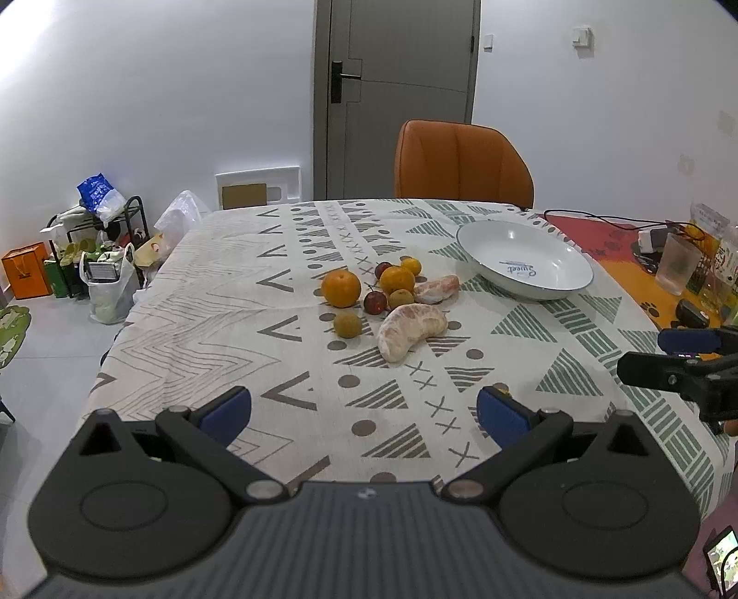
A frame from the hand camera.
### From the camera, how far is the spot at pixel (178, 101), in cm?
Close to 133.8 cm.

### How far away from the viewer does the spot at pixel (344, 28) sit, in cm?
Maybe 130.6 cm.

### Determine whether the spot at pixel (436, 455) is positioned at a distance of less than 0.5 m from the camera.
Yes.

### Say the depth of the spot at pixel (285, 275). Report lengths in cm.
Its depth is about 41.1 cm.

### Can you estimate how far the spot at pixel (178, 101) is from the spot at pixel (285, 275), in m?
Close to 1.633 m.

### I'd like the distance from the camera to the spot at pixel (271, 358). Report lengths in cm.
The camera is 30.1 cm from the spot at pixel (271, 358).

